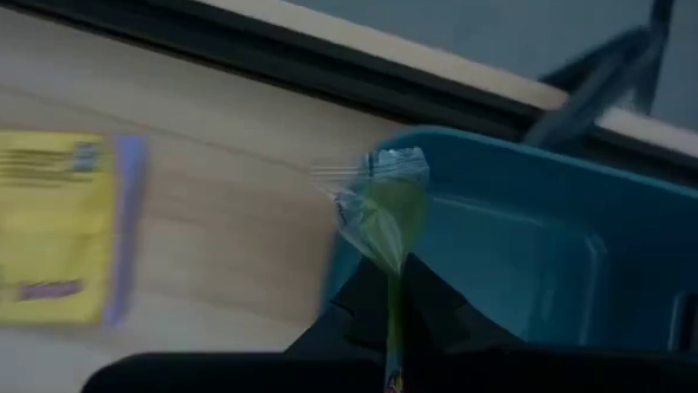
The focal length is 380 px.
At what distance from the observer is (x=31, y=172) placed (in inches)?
6.08

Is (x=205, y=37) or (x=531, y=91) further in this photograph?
(x=531, y=91)

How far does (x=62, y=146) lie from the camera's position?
0.16m

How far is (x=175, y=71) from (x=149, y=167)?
0.149 feet

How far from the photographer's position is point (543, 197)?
0.569ft

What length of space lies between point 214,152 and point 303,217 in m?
0.05

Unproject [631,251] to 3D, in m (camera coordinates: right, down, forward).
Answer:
(0.136, 0.027, 0.187)

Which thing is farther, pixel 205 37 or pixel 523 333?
pixel 523 333

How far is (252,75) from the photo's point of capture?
180 millimetres

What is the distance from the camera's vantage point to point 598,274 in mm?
194

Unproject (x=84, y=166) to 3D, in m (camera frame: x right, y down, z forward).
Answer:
(-0.111, -0.013, 0.159)

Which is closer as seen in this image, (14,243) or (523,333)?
(14,243)

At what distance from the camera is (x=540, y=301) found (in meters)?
0.19

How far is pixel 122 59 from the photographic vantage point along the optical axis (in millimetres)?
172

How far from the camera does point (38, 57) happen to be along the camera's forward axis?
167 millimetres

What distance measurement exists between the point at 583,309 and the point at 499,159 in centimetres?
10.6

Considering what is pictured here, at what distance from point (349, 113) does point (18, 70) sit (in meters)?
0.15

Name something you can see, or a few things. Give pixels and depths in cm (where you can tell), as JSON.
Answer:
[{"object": "teal bowl", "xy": [528, 229], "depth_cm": 19.2}, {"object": "pale green candy packet", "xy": [382, 210]}]
